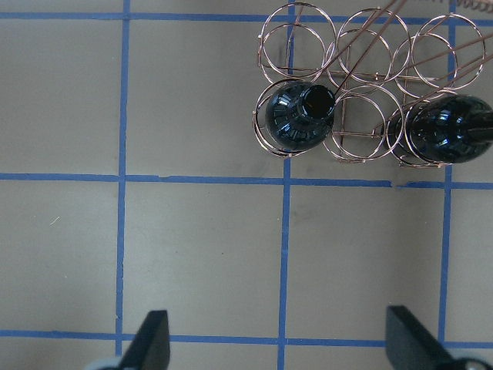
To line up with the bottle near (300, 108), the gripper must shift right.
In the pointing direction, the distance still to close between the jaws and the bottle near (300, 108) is 5 in.
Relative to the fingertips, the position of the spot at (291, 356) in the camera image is lower.
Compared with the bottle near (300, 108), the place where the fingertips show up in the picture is lower.
